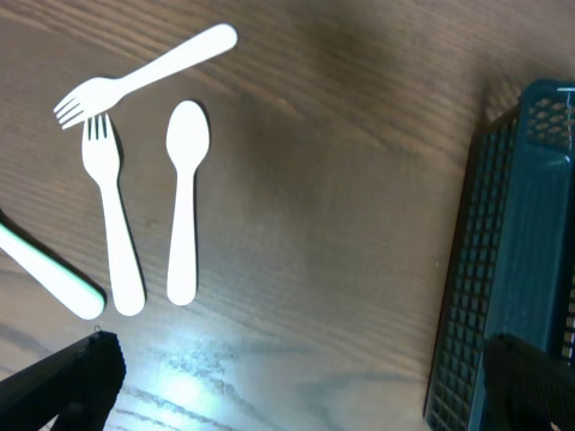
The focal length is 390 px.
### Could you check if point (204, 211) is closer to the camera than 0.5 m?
Yes

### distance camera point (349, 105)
Depth: 0.340 m.

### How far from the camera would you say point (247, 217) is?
0.325 m from the camera.

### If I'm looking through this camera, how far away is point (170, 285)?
Somewhere near 0.315 m.

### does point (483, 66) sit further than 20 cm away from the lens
Yes

